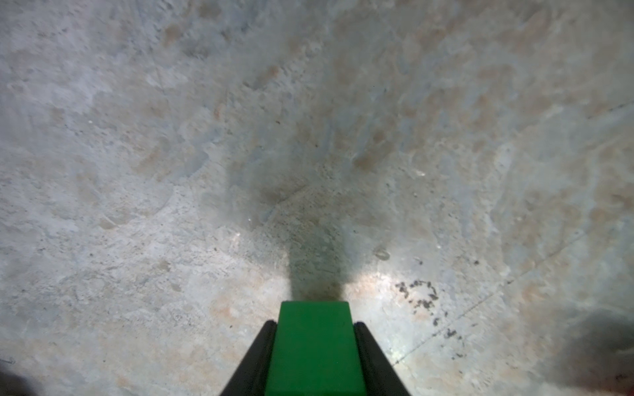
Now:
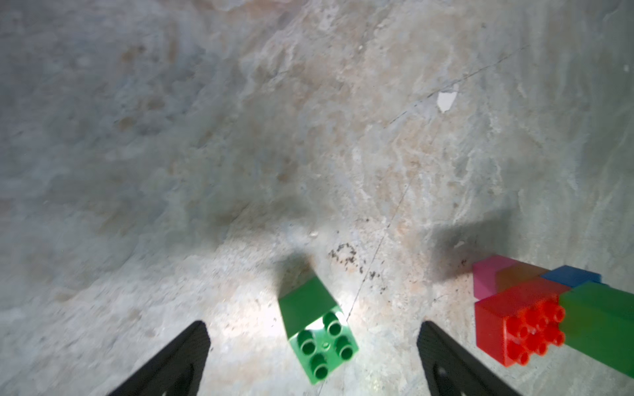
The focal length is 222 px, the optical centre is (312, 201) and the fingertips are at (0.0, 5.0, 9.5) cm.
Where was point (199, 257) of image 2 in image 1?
[233, 231]
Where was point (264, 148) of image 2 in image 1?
[347, 110]
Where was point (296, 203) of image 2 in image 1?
[371, 204]
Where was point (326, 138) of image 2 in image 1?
[458, 115]
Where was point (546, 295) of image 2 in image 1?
out of view
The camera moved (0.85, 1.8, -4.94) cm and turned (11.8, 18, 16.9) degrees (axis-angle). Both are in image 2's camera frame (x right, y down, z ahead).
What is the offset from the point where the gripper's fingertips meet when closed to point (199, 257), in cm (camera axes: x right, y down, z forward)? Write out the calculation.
Match in image 1: (233, 231)
Lens distortion: small
Without the rotation = (233, 231) rotated by (-11.8, -18, -16.9) degrees = (157, 330)
Shift in y = 330 - 257 = 73 px
Pixels from centre = 330 - 201 = 129 px
Depth = (focal length × move down - pixels from centre × move ahead) / shift = (222 × 1.8 - 129 × (-4.94)) / 73 = (399.6 - (-637.26)) / 73 = 1036.86 / 73 = 14.2 cm
Right of the camera ≈ -7.2 cm
Down from the camera ≈ 3.3 cm
Offset = (right, down, depth) - fingertips = (-7.2, 3.3, 14.2) - (0.0, 5.0, 9.5) = (-7.2, -1.7, 4.7) cm
Would the fingertips close on that exact spot? no
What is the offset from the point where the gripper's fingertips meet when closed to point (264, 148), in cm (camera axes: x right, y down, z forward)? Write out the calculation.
Match in image 1: (347, 110)
Lens distortion: small
Without the rotation = (347, 110) rotated by (-11.8, -18, -16.9) degrees = (257, 163)
Shift in y = 163 - 148 = 15 px
Pixels from centre = 163 - 201 = -38 px
Depth = (focal length × move down - pixels from centre × move ahead) / shift = (222 × 1.8 - (-38) × (-4.94)) / 15 = (399.6 - 187.72) / 15 = 211.88 / 15 = 14.1 cm
Right of the camera ≈ -3.1 cm
Down from the camera ≈ -3.2 cm
Offset = (right, down, depth) - fingertips = (-3.1, -3.2, 14.1) - (0.0, 5.0, 9.5) = (-3.1, -8.2, 4.6) cm
Would the fingertips close on that exact spot? no
